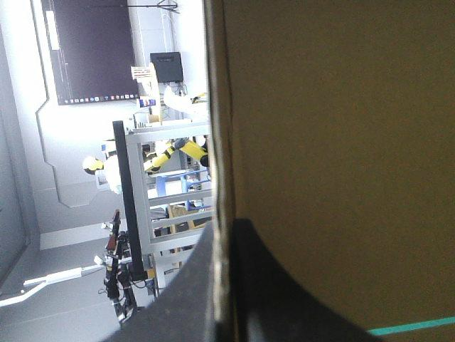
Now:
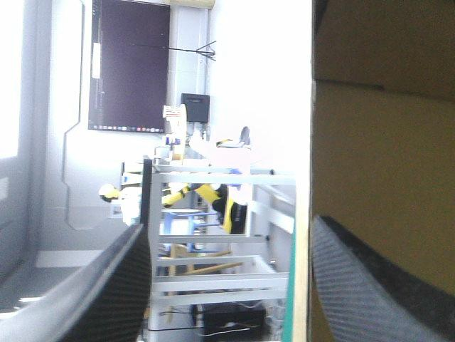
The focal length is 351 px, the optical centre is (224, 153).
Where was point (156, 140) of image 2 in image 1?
[132, 107]
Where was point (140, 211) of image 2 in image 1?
[121, 176]
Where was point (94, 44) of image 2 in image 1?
[47, 12]
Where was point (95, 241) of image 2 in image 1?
[93, 215]
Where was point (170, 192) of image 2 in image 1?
[155, 155]
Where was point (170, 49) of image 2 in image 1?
[129, 7]
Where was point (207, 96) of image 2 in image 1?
[178, 53]
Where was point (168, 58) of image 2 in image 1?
[128, 18]
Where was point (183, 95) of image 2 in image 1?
[151, 55]
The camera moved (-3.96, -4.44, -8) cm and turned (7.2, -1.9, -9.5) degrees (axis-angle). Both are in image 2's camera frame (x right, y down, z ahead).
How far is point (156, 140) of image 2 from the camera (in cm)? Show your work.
Match in image 1: (132, 107)
Lens distortion: small
Without the rotation = (132, 107) rotated by (-7.2, 1.9, 9.5) degrees = (150, 138)
Parallax in x = 150 - 156 = -6 px, too small to triangulate
Depth: about 530.1 cm
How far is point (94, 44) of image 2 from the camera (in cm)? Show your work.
Match in image 1: (47, 12)
Lens distortion: small
Without the rotation = (47, 12) rotated by (-7.2, 1.9, 9.5) degrees = (89, 38)
Parallax in y = 38 - 44 = -6 px, too small to triangulate
Depth: about 502.8 cm
